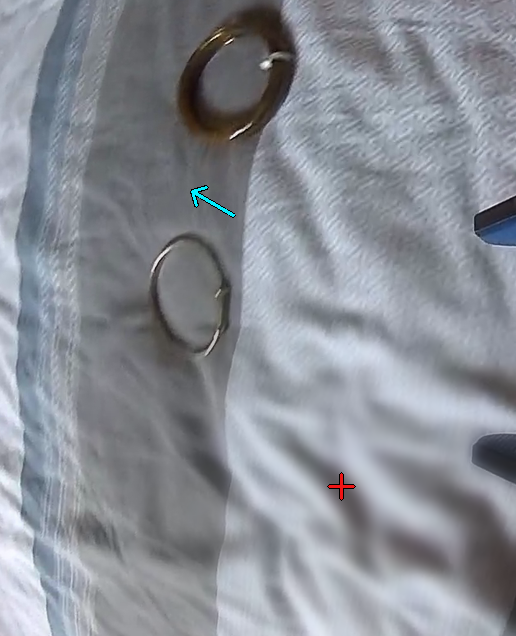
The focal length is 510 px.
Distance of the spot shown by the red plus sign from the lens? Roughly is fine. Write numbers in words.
twenty-five centimetres
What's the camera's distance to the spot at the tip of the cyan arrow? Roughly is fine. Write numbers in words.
twenty-nine centimetres
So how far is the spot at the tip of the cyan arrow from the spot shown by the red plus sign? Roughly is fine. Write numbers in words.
eighteen centimetres
